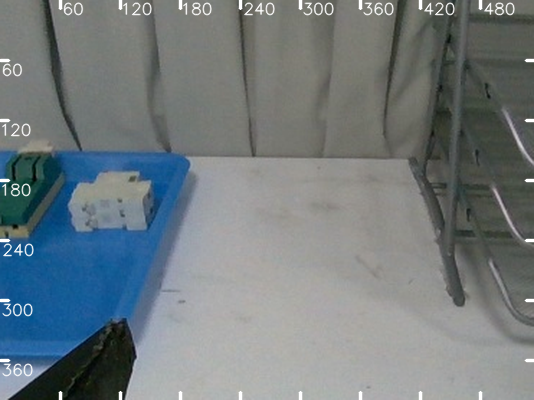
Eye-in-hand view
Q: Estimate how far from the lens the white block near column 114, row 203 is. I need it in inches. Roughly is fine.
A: 23 in
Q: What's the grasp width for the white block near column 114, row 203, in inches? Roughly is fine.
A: 3 in
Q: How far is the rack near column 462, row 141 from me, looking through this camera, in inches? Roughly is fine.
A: 21 in
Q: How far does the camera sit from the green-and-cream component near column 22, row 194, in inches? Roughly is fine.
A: 24 in
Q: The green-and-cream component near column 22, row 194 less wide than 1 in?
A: No
